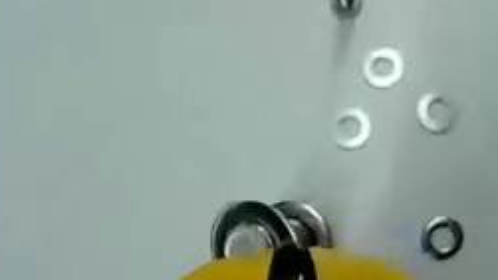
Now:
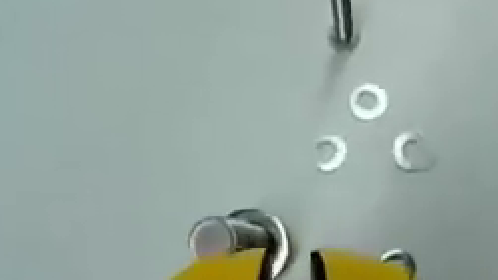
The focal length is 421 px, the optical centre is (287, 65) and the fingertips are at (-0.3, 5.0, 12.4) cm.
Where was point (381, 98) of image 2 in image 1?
[397, 62]
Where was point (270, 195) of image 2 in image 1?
[300, 178]
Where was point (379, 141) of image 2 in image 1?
[403, 107]
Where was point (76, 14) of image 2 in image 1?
[69, 30]
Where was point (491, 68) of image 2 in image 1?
out of view
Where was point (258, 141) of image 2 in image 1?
[277, 128]
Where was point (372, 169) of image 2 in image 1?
[399, 138]
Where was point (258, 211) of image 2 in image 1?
[290, 201]
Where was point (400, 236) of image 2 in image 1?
[441, 204]
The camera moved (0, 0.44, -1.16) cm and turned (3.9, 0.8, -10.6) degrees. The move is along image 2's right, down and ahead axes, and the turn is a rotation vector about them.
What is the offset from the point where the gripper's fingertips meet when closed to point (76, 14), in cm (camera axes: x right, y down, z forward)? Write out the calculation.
In image 1: (69, 30)
Lens distortion: too large to triangulate
Estimated depth ≈ 28.1 cm
Right of the camera ≈ -15.6 cm
Down from the camera ≈ -3.7 cm
Offset = (right, down, depth) - fingertips = (-15.6, -3.7, 28.1) - (-0.3, 5.0, 12.4) = (-15.3, -8.7, 15.7) cm
If I closed now, would that point be between the fingertips? no
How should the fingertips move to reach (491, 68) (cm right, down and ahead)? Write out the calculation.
In image 1: out of view, so can't triangulate
Estimated depth ≈ 21.2 cm
Right of the camera ≈ 11.2 cm
Down from the camera ≈ 0.2 cm
Offset = (right, down, depth) - fingertips = (11.2, 0.2, 21.2) - (-0.3, 5.0, 12.4) = (11.5, -4.8, 8.8) cm
If I closed now, would that point be between the fingertips? no
